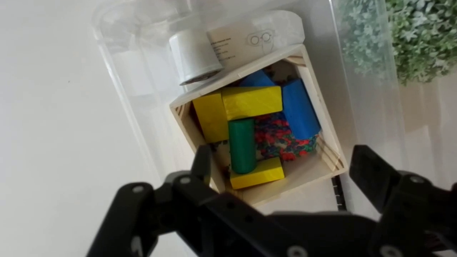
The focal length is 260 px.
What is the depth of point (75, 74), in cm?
29.5
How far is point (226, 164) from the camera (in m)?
0.32
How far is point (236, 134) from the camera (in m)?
0.28
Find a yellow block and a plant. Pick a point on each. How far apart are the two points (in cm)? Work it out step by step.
Yellow block: at (262, 175), depth ≈ 29.1 cm
Plant: at (421, 39), depth ≈ 19.4 cm
Difference across the image ≈ 15.8 cm
Depth difference = 29.1 - 19.4 = 9.7 cm
Distance = √(difference across the image² + depth difference²) = √(15.8² + 9.7²) = 18.5 cm
